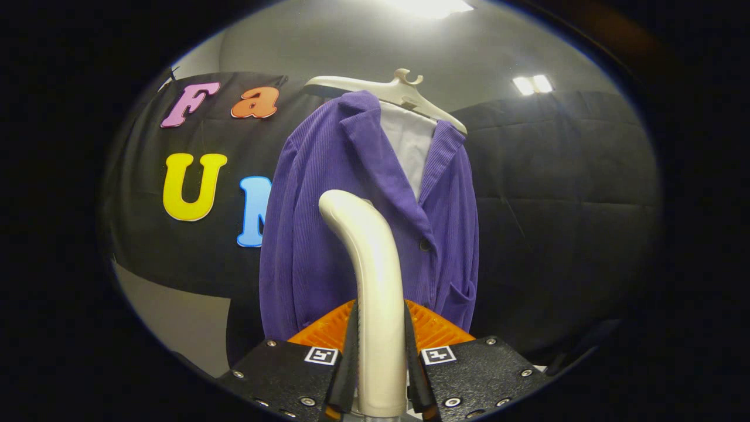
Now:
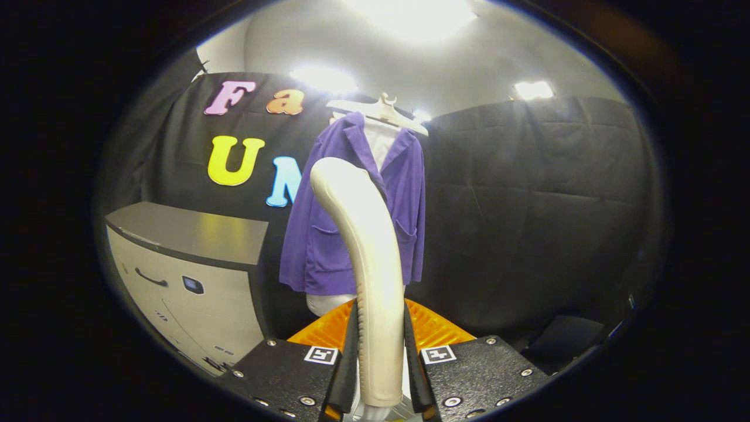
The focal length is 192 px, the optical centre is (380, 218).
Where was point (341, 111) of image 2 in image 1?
[333, 92]
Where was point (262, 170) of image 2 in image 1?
[227, 197]
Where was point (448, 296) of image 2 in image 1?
[485, 333]
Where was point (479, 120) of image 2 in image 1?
[498, 117]
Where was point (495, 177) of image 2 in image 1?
[534, 187]
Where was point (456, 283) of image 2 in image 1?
[495, 318]
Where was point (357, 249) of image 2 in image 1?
moved
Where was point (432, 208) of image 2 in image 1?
hidden
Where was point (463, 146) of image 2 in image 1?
[485, 149]
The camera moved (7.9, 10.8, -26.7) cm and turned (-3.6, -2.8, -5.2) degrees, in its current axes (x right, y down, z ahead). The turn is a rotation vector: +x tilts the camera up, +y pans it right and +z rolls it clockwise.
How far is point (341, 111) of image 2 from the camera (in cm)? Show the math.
Match in image 1: (333, 92)
Lens distortion: too large to triangulate
Depth by eye: about 50.8 cm
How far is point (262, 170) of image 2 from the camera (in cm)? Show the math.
Match in image 1: (227, 197)
Lens distortion: too large to triangulate
Depth by eye: about 83.5 cm
